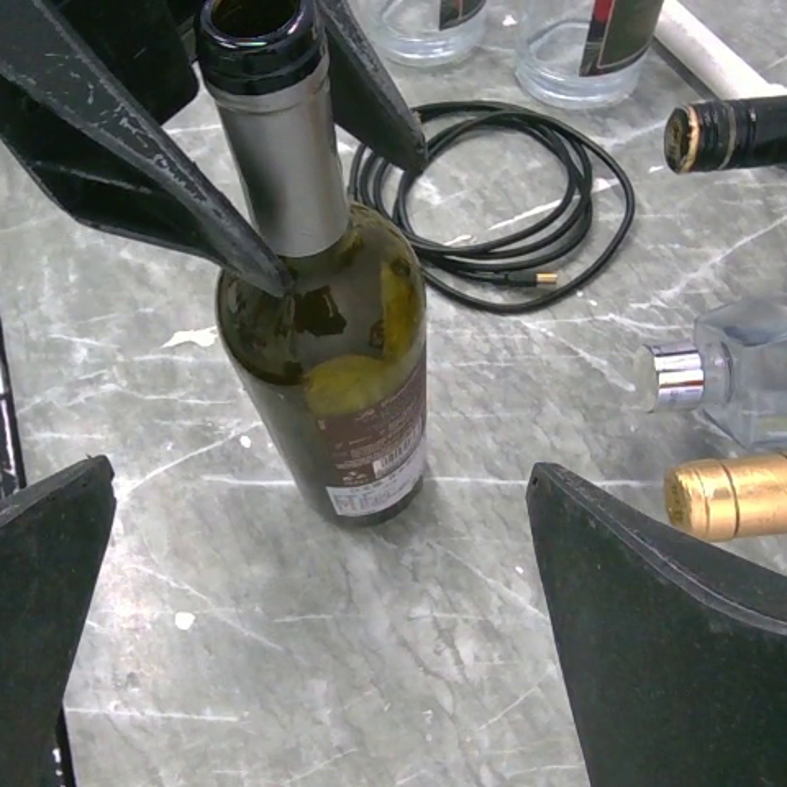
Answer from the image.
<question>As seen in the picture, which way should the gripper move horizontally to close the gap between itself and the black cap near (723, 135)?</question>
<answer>right</answer>
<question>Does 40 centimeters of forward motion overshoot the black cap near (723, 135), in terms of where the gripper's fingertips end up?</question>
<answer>yes</answer>
